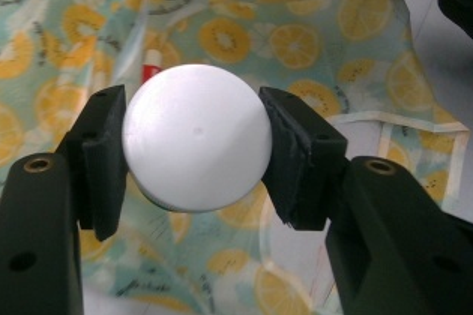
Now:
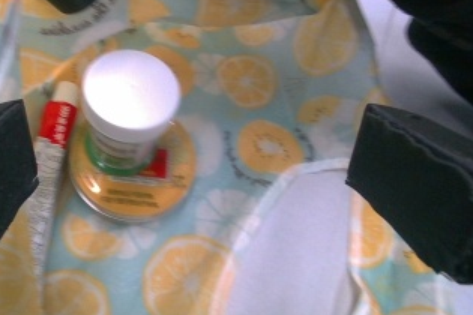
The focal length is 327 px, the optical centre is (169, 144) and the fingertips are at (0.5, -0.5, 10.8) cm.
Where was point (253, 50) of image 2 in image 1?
[301, 19]
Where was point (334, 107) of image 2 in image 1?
[368, 68]
